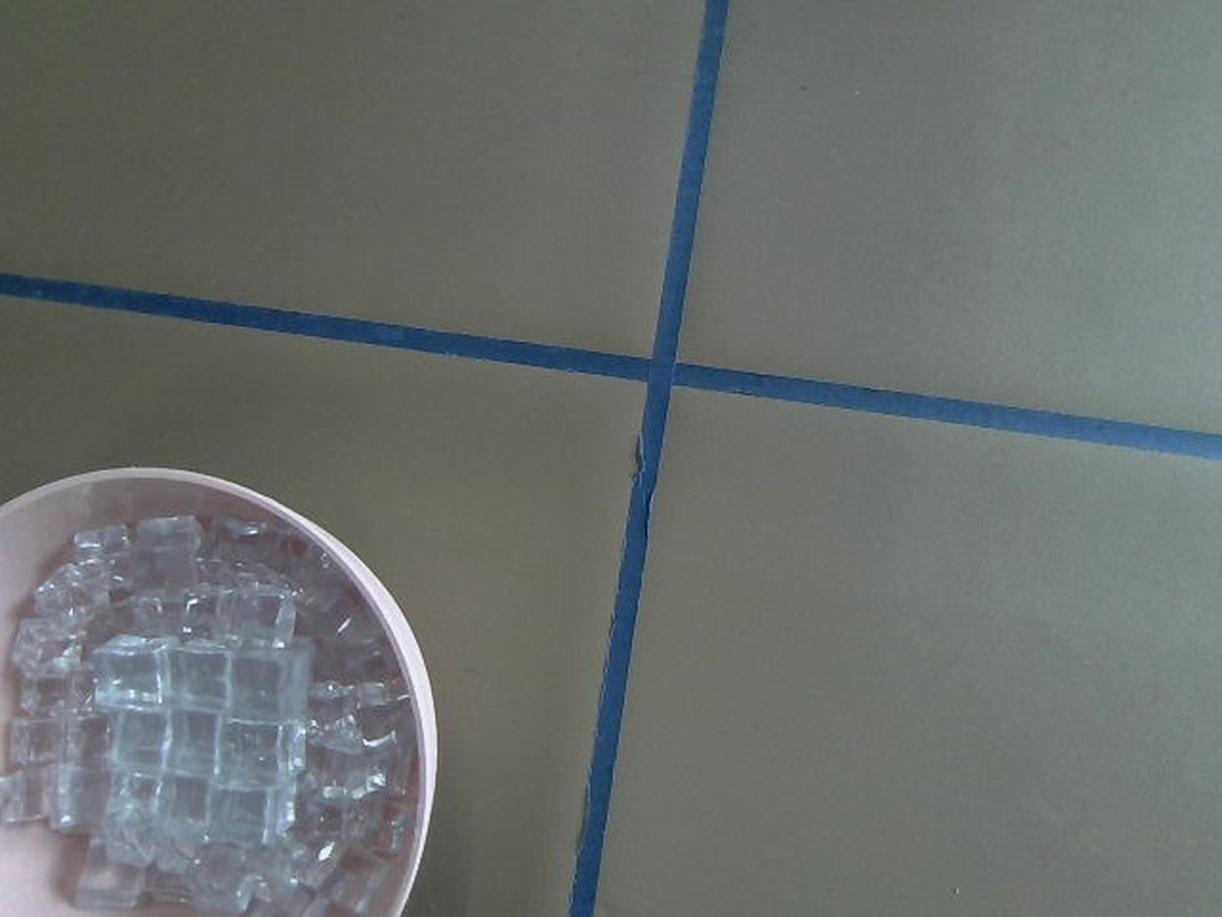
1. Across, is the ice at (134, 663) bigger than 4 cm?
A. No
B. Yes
A
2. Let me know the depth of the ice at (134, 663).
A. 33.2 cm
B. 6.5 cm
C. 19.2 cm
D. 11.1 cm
A
